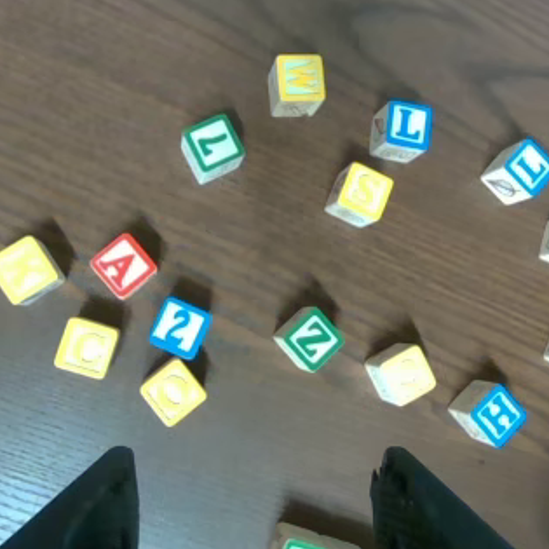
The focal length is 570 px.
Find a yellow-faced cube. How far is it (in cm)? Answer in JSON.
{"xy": [25, 271], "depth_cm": 32.6}
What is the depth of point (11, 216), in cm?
35.6
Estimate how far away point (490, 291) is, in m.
0.406
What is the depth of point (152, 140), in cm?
37.4
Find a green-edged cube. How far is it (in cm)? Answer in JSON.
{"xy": [210, 140], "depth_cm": 34.9}
